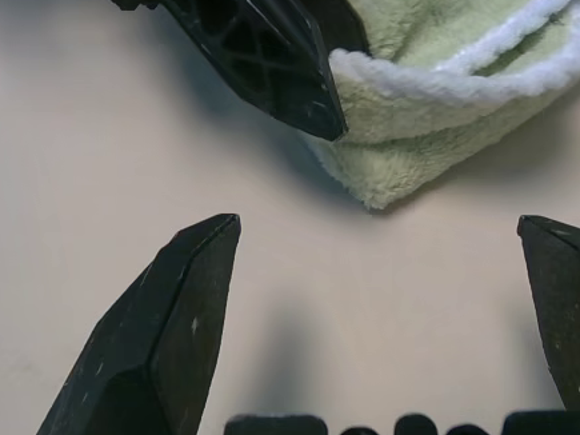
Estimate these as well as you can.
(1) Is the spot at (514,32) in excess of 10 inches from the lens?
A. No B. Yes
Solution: A
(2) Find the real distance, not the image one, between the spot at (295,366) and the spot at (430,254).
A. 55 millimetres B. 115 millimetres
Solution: A
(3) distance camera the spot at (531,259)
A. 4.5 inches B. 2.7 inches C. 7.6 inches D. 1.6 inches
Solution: A
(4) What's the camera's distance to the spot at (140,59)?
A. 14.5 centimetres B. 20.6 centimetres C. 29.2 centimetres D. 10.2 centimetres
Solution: B
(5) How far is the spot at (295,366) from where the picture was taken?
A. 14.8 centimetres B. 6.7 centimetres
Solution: A
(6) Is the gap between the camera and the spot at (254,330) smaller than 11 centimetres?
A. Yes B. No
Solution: B
